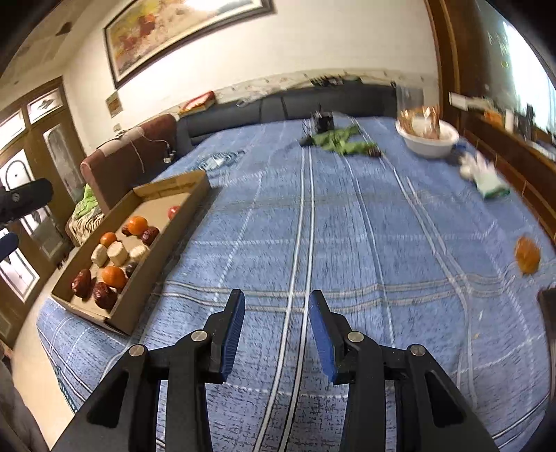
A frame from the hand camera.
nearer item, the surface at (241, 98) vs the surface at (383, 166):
surface at (383, 166)
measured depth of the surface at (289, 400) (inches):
4.5
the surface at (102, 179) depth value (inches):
43.9
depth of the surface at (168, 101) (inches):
61.6
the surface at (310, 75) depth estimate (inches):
47.5
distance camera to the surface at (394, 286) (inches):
6.4
